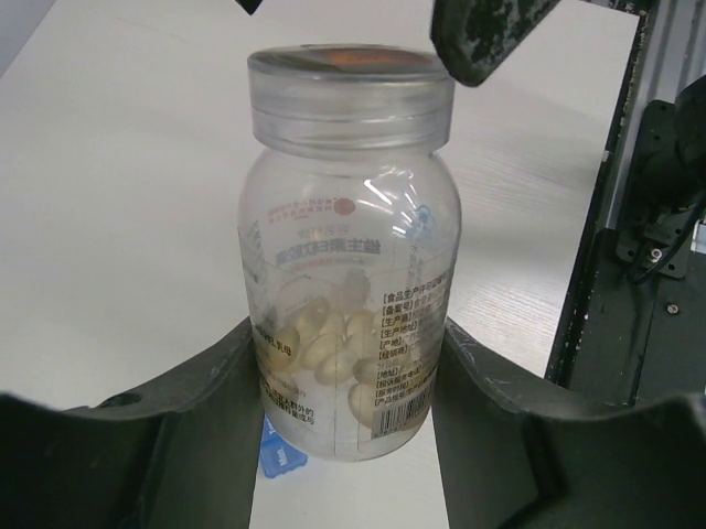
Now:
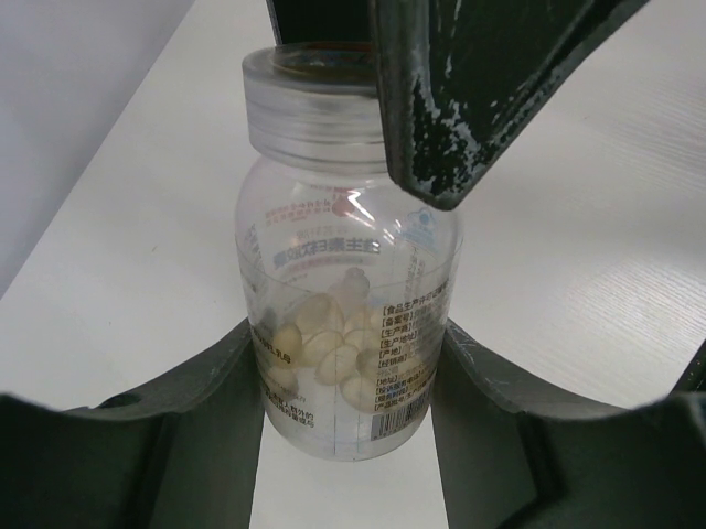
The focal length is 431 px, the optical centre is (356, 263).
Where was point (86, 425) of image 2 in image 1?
on the gripper
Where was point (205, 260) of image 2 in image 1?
[53, 366]
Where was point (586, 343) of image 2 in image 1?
hidden
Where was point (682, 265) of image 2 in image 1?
[522, 287]
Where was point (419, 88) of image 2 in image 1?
moved
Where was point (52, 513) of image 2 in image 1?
on the gripper
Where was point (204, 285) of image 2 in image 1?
[56, 396]
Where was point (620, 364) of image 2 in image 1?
hidden
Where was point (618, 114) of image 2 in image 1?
[449, 168]
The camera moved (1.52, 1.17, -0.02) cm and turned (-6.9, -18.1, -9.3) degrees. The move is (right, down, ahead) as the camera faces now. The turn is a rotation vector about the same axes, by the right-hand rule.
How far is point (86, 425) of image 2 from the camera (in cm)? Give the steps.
Match in image 1: it moves with the camera, so can't triangulate
Estimated depth ≈ 4.8 cm
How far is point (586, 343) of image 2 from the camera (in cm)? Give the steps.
Match in image 1: hidden, so can't triangulate
Estimated depth ≈ 37.3 cm
